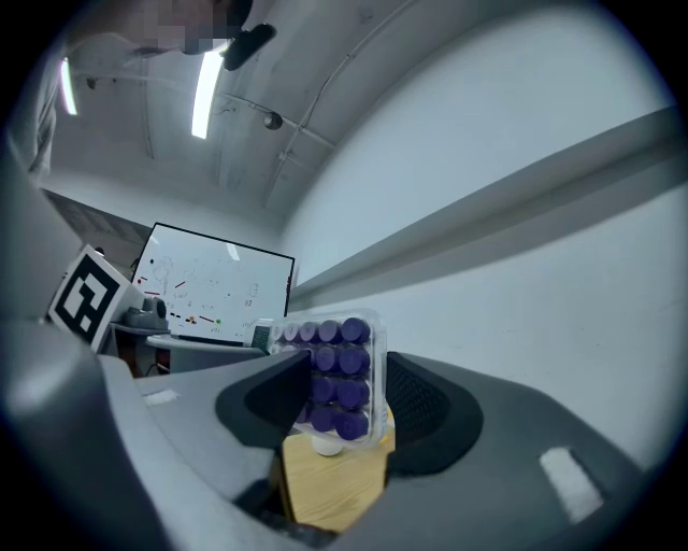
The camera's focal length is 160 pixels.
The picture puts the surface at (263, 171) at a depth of 206.7 cm.
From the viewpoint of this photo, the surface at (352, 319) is 10.1 cm away.
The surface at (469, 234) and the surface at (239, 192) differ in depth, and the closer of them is the surface at (469, 234).
